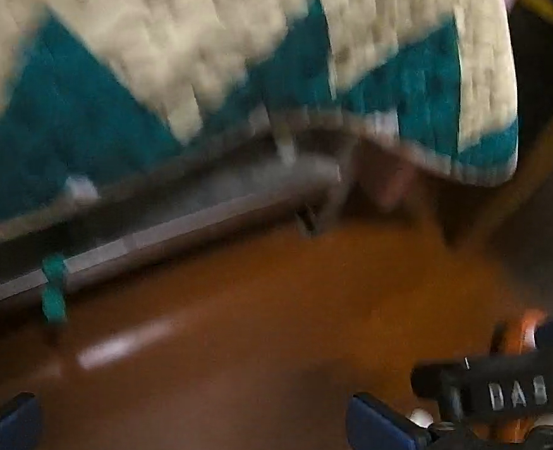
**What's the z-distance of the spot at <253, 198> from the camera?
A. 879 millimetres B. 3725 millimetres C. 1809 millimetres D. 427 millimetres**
D.

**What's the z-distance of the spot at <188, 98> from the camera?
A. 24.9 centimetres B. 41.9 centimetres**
A.

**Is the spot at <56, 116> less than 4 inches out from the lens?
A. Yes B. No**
B.

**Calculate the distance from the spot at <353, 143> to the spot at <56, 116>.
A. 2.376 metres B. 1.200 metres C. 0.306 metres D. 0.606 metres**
C.

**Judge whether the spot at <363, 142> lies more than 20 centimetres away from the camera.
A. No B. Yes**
B.

